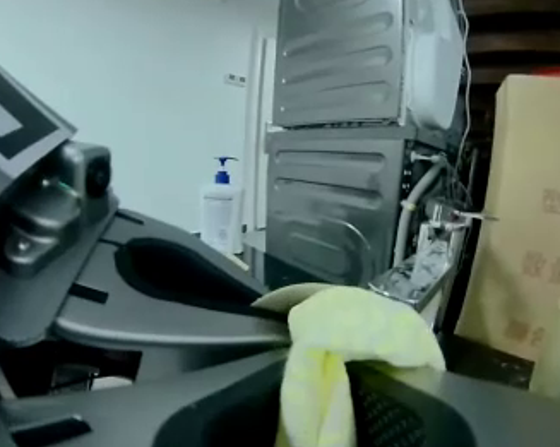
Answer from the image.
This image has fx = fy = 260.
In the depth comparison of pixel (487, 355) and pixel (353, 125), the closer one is pixel (487, 355).
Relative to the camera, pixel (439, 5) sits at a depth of 492 mm.
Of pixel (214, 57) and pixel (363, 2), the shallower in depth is pixel (363, 2).
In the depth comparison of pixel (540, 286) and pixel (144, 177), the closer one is pixel (540, 286).
